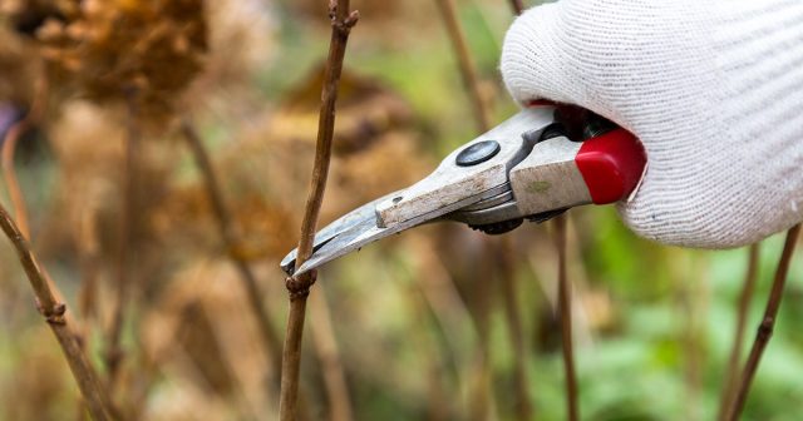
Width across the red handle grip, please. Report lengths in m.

0.022

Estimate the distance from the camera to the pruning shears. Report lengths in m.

0.423

